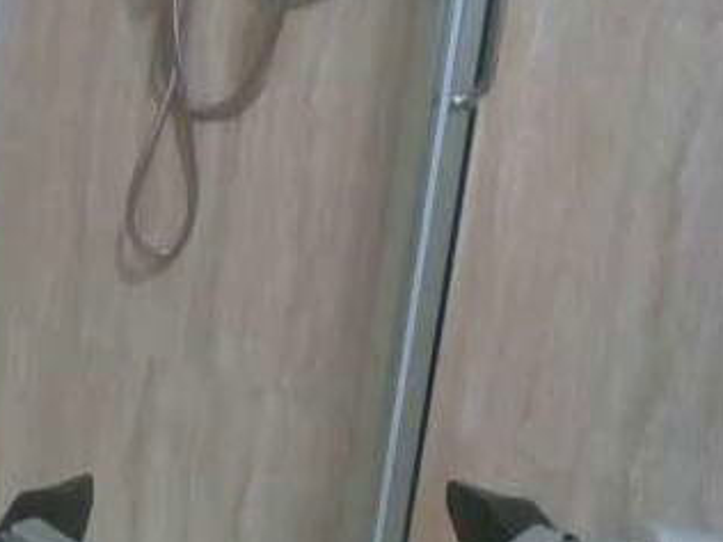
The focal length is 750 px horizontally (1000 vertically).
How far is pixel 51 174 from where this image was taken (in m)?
1.280

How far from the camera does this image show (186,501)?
133.1cm

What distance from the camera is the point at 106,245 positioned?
1.293 m

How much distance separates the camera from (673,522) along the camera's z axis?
1.365m

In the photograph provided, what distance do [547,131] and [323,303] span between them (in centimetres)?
43.4

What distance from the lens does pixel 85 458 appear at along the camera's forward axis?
51.90 inches

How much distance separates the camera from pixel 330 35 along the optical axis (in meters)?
1.286

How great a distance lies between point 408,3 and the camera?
50.65 inches

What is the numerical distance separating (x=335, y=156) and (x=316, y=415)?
342 millimetres

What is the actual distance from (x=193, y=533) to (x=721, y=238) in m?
0.976

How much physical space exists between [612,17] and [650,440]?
1.756 ft

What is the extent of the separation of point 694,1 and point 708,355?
0.438 metres

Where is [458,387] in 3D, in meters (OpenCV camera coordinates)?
(0.160, 0.151, 1.340)

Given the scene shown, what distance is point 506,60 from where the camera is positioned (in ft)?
4.235

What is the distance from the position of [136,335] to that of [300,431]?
32.3cm

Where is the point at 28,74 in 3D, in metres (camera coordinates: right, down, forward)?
(-0.602, -0.268, 1.267)

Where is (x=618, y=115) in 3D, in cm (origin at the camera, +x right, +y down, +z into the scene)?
(41.6, -19.4, 132.2)

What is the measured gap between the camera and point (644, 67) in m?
1.318
